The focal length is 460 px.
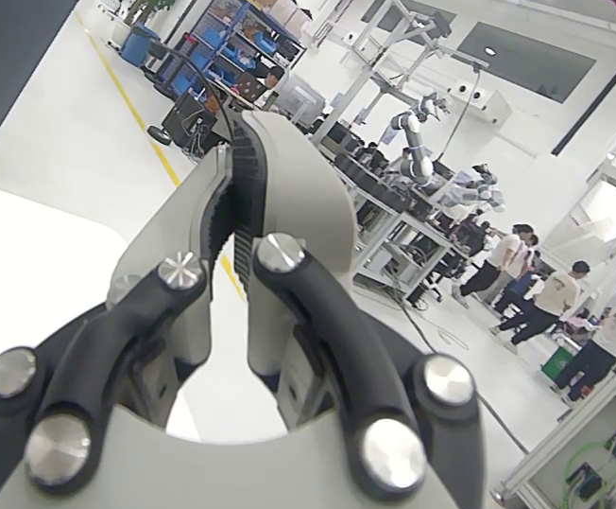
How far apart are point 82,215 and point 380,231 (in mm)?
2880

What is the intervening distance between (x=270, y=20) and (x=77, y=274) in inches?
205.22

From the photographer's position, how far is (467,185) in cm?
504.4

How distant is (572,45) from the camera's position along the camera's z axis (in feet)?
20.995

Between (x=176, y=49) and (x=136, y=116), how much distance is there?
1.497m

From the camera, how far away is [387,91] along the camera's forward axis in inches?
221.04

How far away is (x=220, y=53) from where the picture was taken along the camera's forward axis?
5256 millimetres

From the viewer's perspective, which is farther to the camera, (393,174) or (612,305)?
(612,305)

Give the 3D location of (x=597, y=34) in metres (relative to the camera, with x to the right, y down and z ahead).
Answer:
(3.778, -2.810, 5.986)

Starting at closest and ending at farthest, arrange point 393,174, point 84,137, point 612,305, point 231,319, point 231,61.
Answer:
point 231,319 < point 84,137 < point 393,174 < point 231,61 < point 612,305

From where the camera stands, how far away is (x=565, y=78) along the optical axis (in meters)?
6.470

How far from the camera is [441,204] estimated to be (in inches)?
192.74

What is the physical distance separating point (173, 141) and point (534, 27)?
5.340 m

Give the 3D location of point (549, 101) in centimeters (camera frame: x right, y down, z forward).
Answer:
(335.2, -210.0, 654.1)

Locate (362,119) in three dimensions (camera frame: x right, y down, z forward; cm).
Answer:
(81.8, -178.2, 608.2)

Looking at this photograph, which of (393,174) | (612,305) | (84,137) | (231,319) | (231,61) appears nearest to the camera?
(231,319)

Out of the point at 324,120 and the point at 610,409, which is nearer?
the point at 610,409

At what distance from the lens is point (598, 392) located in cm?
281.9

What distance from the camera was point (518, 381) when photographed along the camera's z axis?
224.77 inches

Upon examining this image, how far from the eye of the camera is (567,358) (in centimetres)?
584.6

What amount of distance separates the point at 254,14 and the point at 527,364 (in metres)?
5.399

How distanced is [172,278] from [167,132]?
196.18 inches

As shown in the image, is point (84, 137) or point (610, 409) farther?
point (84, 137)
